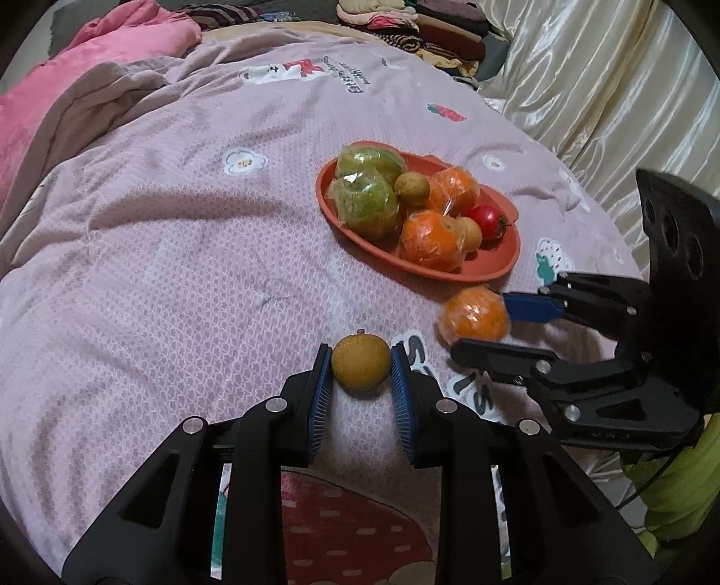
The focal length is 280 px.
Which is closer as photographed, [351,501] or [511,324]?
[351,501]

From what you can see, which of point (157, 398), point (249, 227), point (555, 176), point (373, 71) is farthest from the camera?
point (373, 71)

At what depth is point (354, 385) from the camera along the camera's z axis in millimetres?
107

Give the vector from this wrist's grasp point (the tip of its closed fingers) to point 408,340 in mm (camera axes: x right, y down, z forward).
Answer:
(27, -6, 19)

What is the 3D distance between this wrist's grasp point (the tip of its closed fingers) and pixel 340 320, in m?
0.023

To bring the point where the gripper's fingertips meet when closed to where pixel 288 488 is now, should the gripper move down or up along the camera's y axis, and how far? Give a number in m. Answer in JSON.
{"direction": "down", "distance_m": 0.052}

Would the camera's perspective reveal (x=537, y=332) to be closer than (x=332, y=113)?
Yes

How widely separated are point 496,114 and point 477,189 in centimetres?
43.1

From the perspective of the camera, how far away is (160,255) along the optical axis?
0.134 m

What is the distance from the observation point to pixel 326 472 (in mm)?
103

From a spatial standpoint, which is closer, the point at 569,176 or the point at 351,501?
the point at 351,501

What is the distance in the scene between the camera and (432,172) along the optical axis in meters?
0.226

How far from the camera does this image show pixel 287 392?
88 mm

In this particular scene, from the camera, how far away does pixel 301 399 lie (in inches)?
3.28

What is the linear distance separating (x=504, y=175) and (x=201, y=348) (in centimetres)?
32.5

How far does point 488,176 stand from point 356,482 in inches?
11.63

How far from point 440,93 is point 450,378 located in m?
0.512

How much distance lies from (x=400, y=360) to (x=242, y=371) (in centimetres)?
6.9

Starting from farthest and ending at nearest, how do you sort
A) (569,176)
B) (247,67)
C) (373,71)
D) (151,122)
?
1. (373,71)
2. (569,176)
3. (247,67)
4. (151,122)

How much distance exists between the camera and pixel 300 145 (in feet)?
0.688

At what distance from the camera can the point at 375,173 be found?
15.7cm

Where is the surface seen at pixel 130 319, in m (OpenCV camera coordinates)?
(-0.117, 0.016, 0.105)

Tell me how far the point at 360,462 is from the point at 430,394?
0.183 feet

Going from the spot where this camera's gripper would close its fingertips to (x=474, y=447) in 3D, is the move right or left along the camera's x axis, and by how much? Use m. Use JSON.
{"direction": "right", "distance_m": 0.030}

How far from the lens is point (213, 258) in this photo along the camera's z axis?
14.2 centimetres

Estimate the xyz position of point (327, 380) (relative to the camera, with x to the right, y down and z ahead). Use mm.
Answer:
(-13, 37, 105)

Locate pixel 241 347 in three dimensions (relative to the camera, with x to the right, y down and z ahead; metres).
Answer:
(-0.054, 0.027, 0.117)
